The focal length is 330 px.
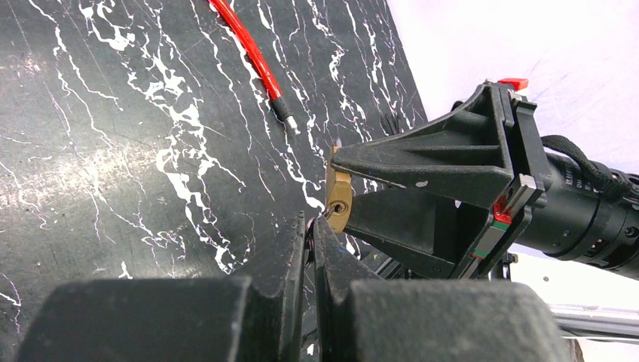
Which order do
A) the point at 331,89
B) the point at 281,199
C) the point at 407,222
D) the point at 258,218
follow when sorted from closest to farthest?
the point at 407,222, the point at 258,218, the point at 281,199, the point at 331,89

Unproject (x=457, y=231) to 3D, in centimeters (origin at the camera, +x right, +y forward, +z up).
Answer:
(8.6, 19.5, -2.8)

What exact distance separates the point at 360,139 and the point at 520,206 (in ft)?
1.161

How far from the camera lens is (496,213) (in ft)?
0.513

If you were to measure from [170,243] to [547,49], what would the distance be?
2.063ft

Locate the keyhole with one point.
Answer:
[338, 207]

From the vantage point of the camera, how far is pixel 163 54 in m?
0.306

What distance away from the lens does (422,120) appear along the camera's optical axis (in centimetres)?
64.9

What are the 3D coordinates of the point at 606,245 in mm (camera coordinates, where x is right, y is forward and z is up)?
(152, 167, -32)

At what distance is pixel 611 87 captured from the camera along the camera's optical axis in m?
0.496

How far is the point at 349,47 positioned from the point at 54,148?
0.423 meters

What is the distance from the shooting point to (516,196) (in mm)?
149

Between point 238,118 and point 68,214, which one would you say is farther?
point 238,118

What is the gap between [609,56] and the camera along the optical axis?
48.5 centimetres

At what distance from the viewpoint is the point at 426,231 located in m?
0.191

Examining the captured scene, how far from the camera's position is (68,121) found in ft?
0.802

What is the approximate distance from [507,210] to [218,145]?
0.262 metres

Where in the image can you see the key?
(311,240)

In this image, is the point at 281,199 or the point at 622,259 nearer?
the point at 622,259
